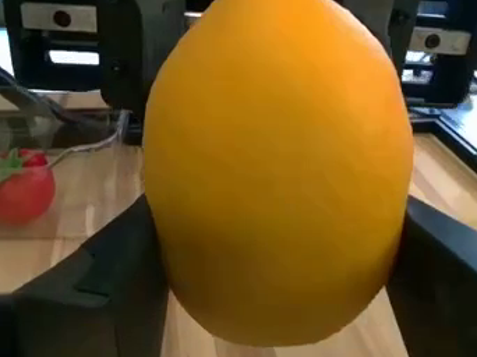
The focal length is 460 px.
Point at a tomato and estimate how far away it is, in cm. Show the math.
Location: (13, 187)
Edge pixels: (13, 149), (13, 223)
Size in the image = 223 − 149 = 74 px
Physical size ≈ 7.0 cm
Depth = focal length × physical size ÷ size in the image = 460 × 7.0 ÷ 74 = 43.5 cm
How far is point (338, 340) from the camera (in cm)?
35.0
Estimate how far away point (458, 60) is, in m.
0.189
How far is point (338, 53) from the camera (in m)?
0.080
